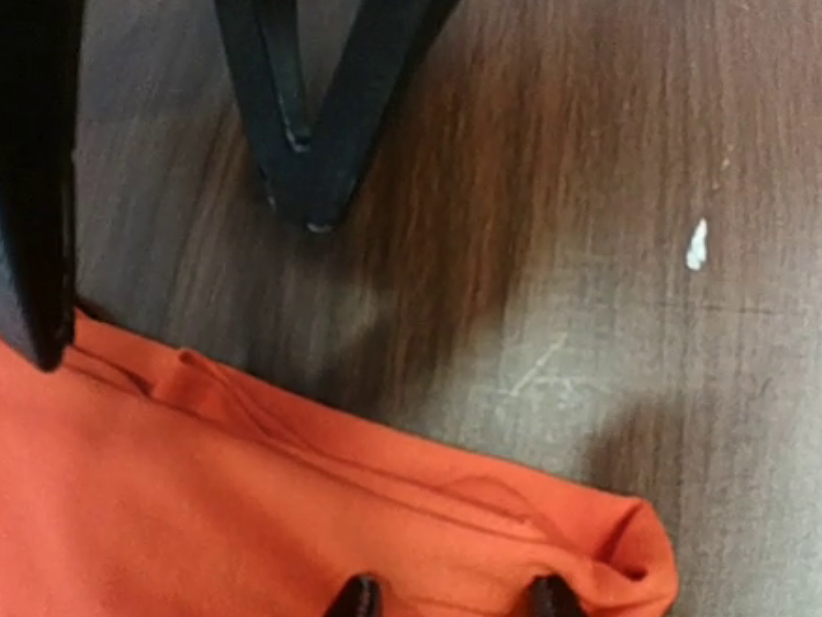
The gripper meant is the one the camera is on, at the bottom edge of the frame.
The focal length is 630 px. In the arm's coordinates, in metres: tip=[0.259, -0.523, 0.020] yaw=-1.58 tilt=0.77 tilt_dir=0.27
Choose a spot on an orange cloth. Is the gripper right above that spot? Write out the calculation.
Orange cloth: pixel (125, 530)
Where the gripper would land: (456, 605)
Gap right in the image ≈ -0.059 m
Gap up in the image ≈ 0.008 m
Image right, in the arm's axes = (cos(yaw), sin(yaw)) = (cos(-1.58), sin(-1.58)) = (-0.009, -1.000)
Image up, in the arm's axes = (-sin(yaw), cos(yaw)) = (1.000, -0.009)
Move = gap right · image right + gap up · image up = -0.059 · (-0.009, -1.000) + 0.008 · (1.000, -0.009) = (0.009, 0.059) m
Target = tip + move = (0.259, -0.523) + (0.009, 0.059) = (0.268, -0.464) m
Length of the move = √(0.009² + 0.059²) = 0.060 m
Lined up (within 0.02 m)? 0.060 ≥ 0.02, so no
